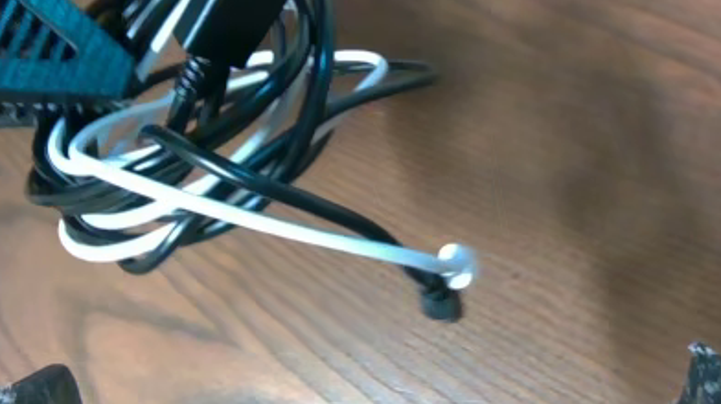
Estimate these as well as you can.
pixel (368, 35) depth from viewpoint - 304 mm
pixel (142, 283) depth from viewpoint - 309 mm
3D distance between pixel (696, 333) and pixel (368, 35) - 199 mm
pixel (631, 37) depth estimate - 248 mm
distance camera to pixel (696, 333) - 203 mm
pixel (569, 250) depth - 230 mm
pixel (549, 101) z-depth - 254 mm
